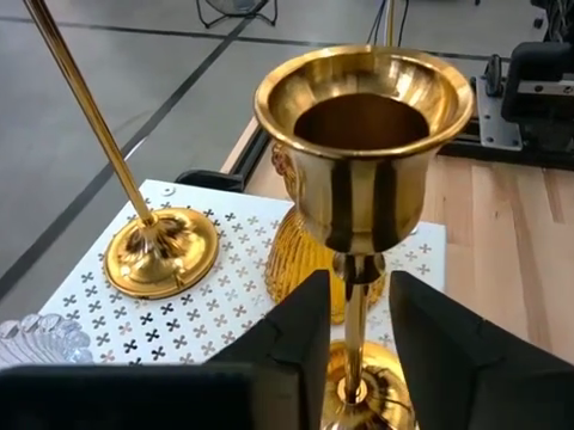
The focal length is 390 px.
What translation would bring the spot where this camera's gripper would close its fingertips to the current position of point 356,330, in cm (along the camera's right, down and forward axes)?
(-0.2, 1.2, -0.1)

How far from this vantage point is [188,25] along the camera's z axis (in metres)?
3.03

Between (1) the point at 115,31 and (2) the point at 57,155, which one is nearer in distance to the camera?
(2) the point at 57,155

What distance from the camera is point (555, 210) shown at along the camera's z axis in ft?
1.35

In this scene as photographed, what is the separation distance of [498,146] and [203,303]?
42.6 centimetres

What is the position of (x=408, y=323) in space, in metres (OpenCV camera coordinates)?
(0.028, 0.025, 0.085)

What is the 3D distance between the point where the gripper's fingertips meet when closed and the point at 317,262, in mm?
86

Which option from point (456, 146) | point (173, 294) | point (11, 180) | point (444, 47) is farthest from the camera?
point (444, 47)

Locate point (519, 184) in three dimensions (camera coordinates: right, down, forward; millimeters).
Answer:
(285, -37, 446)

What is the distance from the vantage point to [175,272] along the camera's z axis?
22.7cm

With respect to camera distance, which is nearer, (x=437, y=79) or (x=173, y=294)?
(x=437, y=79)

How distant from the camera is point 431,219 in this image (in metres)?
0.42

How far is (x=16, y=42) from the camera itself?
2964mm

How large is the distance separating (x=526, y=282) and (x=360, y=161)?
14.63 inches

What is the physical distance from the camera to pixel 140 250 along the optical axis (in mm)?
233

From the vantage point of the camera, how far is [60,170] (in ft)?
6.36

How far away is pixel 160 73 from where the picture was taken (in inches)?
99.92

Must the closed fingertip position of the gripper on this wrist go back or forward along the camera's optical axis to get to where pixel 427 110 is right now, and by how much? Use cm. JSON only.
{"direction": "back", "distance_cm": 2.6}

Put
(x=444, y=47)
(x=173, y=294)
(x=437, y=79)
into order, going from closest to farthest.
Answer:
(x=437, y=79)
(x=173, y=294)
(x=444, y=47)

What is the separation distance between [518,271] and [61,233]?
5.625ft

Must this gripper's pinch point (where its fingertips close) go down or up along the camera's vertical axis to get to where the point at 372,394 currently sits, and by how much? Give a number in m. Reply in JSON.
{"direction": "down", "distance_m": 0.056}

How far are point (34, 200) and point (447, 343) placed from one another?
2075 mm

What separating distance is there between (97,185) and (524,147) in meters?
1.79

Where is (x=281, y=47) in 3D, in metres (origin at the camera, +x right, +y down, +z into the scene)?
(-0.028, -1.156, 2.686)

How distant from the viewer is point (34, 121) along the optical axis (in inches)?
88.39

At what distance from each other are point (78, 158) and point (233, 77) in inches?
39.72

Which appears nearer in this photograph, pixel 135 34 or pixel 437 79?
pixel 437 79
